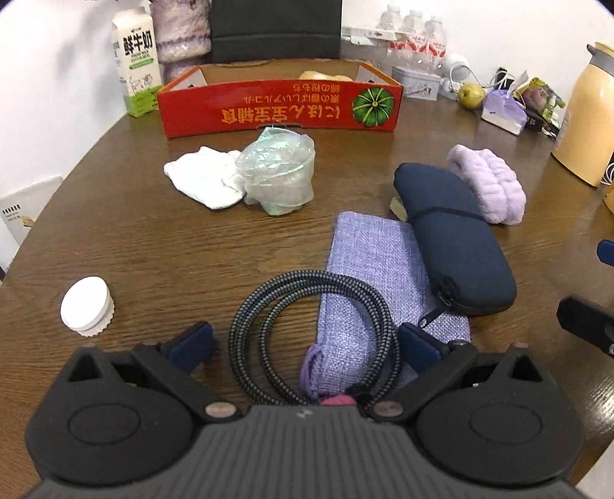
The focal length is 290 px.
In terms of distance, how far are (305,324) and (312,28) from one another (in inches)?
21.87

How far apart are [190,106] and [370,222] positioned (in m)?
0.279

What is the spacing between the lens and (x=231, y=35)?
1.388ft

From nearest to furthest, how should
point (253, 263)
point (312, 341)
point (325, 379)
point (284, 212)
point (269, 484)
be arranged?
point (269, 484) < point (325, 379) < point (312, 341) < point (253, 263) < point (284, 212)

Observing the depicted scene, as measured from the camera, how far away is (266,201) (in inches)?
8.39

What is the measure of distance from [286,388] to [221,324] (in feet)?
0.187

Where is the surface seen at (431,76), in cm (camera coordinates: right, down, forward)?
(28.4, -40.8, 51.0)

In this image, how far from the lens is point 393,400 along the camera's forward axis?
0.061 m

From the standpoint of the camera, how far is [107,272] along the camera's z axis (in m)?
0.184

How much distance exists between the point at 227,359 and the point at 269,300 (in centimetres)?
4.1

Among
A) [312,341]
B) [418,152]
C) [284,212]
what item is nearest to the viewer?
[312,341]

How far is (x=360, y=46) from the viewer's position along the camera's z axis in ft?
1.561

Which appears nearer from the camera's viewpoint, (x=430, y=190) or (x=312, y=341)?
(x=312, y=341)

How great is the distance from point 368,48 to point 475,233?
1.706 feet

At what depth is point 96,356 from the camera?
0.072 metres

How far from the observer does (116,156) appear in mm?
324

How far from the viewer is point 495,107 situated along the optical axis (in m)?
0.462

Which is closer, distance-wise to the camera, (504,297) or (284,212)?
(504,297)

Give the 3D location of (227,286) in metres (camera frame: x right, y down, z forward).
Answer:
(-0.050, 0.019, 0.179)

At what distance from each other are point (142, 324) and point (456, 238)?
209 millimetres

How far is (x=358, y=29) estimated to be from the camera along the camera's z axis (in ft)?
1.469

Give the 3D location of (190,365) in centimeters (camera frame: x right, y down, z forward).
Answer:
(-5.0, 4.7, 11.0)

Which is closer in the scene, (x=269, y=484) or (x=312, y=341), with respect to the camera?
(x=269, y=484)
